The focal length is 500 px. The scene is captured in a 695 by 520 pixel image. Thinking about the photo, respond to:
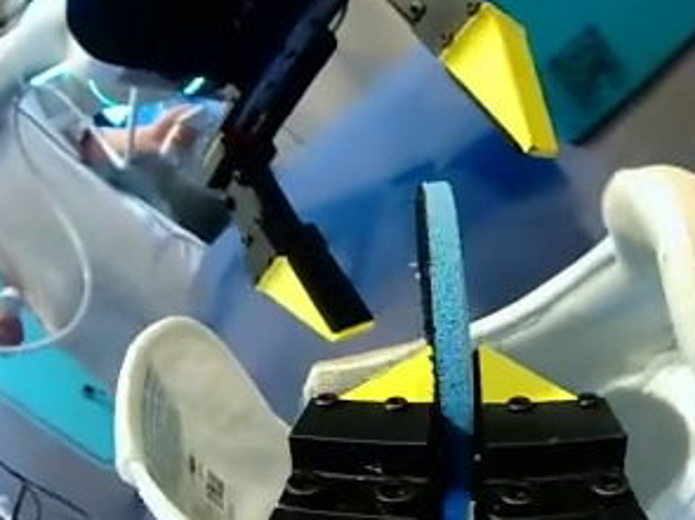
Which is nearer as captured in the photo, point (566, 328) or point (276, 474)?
point (566, 328)

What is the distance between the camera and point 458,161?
1.359ft

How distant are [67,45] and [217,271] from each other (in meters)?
0.447

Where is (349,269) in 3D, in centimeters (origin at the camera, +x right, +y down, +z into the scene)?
(0.2, 0.9, 45.4)

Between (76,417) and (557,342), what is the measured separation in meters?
2.677

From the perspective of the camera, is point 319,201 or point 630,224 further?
point 319,201

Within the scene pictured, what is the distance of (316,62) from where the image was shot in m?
0.185

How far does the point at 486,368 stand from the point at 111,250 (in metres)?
0.919

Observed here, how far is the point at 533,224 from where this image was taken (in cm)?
28.9

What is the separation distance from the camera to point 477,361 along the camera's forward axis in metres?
0.108

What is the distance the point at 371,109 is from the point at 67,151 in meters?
0.605

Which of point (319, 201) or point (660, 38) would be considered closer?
point (660, 38)

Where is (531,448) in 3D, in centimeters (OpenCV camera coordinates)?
(2.8, 3.2, 7.4)

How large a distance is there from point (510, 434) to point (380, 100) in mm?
726

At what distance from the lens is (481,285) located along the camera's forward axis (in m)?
0.296

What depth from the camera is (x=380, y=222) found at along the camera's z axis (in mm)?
467

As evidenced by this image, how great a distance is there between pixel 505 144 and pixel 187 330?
31.2 centimetres

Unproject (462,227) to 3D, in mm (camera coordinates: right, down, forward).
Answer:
(83, -23, 351)

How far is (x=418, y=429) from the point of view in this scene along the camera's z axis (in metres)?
0.083

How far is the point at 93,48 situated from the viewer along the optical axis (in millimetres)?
147

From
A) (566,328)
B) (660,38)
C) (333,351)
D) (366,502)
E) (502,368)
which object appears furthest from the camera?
(333,351)

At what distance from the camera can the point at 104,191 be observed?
2.967 ft

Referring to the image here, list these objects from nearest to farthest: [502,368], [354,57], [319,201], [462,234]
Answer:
1. [502,368]
2. [462,234]
3. [319,201]
4. [354,57]
